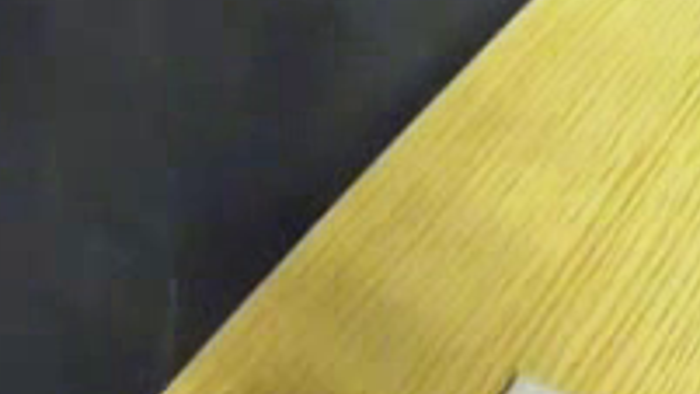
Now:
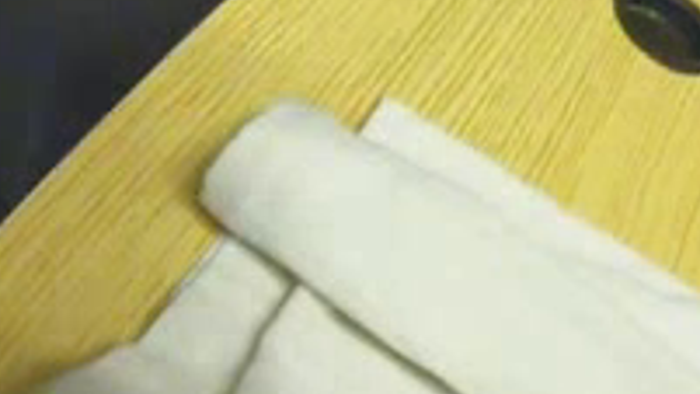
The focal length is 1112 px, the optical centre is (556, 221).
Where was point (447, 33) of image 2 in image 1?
[617, 252]
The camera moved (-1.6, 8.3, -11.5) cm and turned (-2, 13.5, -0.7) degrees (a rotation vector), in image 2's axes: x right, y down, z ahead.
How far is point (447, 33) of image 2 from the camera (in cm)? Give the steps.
Same point in image 1: (617, 252)
Lens distortion: too large to triangulate
Estimated depth ≈ 45.5 cm
